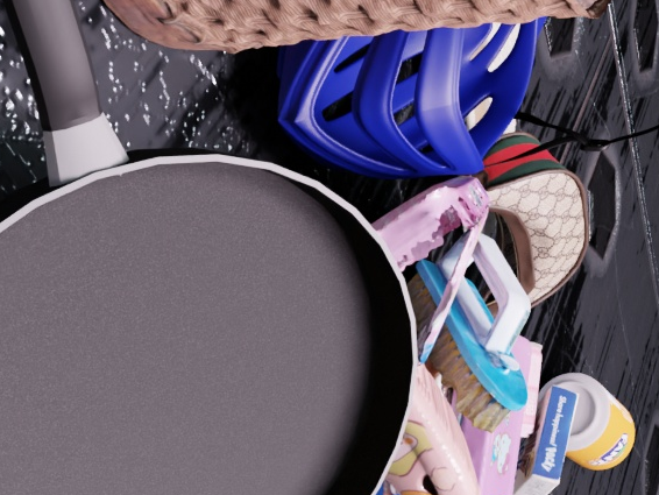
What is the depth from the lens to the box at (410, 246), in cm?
61.9
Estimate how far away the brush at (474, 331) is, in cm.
72.7
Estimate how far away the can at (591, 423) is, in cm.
110.5
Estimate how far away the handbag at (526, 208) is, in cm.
81.7
